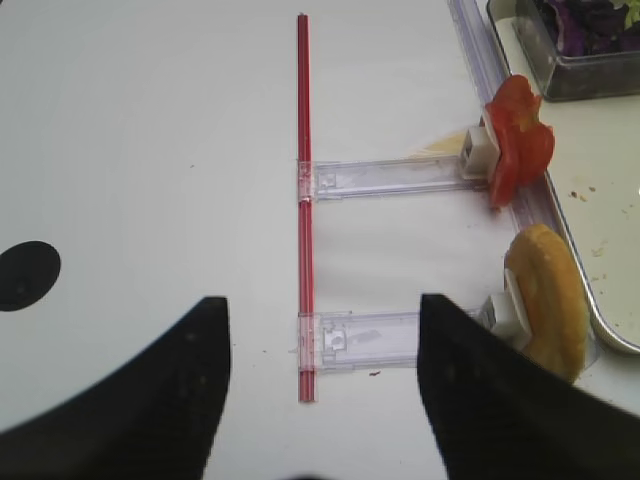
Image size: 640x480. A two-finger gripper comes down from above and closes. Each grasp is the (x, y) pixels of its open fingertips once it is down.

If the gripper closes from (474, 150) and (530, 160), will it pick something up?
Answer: No

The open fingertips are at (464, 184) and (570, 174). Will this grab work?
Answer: Yes

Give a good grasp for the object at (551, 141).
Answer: [[443, 151], [558, 144]]

